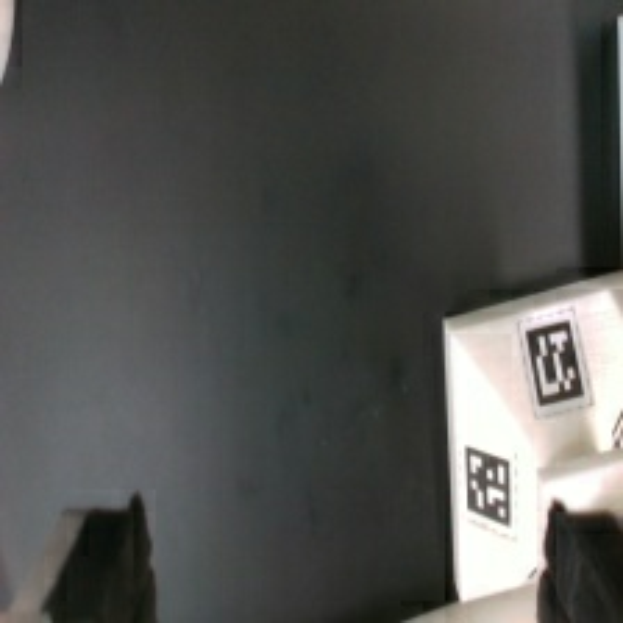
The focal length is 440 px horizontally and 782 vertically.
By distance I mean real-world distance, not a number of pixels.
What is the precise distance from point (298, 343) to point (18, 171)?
13.2 cm

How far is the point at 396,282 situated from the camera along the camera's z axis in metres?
0.21

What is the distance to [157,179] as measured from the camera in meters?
0.20

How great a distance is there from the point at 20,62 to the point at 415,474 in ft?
0.69

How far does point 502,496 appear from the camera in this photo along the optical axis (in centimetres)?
21.1

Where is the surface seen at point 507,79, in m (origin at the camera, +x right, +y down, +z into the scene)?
(0.085, -0.056, 0.195)

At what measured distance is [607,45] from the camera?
0.19 meters

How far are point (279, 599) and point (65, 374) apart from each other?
4.95 inches

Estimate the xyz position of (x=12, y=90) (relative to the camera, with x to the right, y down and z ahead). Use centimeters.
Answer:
(-13.0, -5.2, 18.8)

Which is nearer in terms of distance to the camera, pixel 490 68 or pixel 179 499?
pixel 490 68

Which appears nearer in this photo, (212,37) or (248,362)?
(212,37)

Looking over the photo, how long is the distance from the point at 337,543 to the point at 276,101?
132 mm

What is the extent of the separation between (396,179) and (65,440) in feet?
0.58

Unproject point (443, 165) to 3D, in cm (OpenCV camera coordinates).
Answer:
(5.8, -3.6, 20.1)

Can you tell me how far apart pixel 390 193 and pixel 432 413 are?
0.222 ft

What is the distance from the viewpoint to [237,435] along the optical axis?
0.724 feet

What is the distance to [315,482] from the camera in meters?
0.23

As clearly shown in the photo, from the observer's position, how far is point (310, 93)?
193mm

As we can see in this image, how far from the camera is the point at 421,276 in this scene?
21.0cm

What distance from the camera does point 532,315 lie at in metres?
0.20
